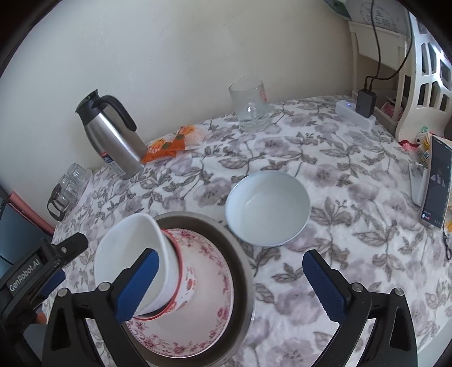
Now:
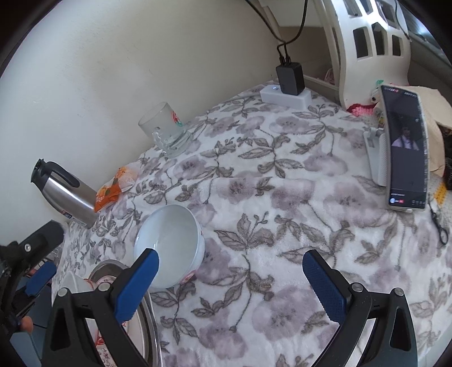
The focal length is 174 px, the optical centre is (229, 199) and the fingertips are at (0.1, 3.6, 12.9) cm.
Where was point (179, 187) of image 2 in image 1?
[265, 160]
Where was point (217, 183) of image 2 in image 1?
[306, 166]
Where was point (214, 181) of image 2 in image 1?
[303, 164]
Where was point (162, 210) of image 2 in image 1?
[262, 174]
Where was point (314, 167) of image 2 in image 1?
[377, 177]
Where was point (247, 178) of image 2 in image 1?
[332, 170]
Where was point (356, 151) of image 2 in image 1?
[403, 176]
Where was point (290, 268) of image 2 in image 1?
[361, 245]
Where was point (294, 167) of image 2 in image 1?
[363, 173]
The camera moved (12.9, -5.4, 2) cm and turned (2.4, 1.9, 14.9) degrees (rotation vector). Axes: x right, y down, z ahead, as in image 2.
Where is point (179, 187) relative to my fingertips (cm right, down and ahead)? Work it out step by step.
Same point in image 1: (265, 160)
Lens distortion: small
Corrected for the turn = (265, 160) rotated by (-2.4, -1.9, -14.9) degrees = (249, 161)
Parallax in x = 249 - 179 = 70 px
Pixels from centre = 249 - 229 = 20 px
Depth = (focal length · move right - pixels from centre · move ahead) / parallax = (174 · 12.9 - 20 · 2) / 70 = (2244.6 - 40) / 70 = 2204.6 / 70 = 31.5 cm
Right of the camera ≈ -9.2 cm
Down from the camera ≈ -2.2 cm
From the fingertips = (right, down, depth) - fingertips = (-9.2, -2.2, 31.5) - (0.1, 3.6, 12.9) = (-9.3, -5.8, 18.6) cm
Is that point where the fingertips would close? no
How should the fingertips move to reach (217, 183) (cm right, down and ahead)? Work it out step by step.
Same point in image 1: (306, 166)
Lens distortion: too large to triangulate
Depth by eye ≈ 27.5 cm
Right of the camera = (x - centre x) · depth / focal length = (217 - 229) · 27.5 / 174 = -1.9 cm
Down from the camera = (y - centre y) · depth / focal length = (183 - 199) · 27.5 / 174 = -2.5 cm
From the fingertips = (right, down, depth) - fingertips = (-1.9, -2.5, 27.5) - (0.1, 3.6, 12.9) = (-2.0, -6.1, 14.6) cm
Is that point where the fingertips would close? no
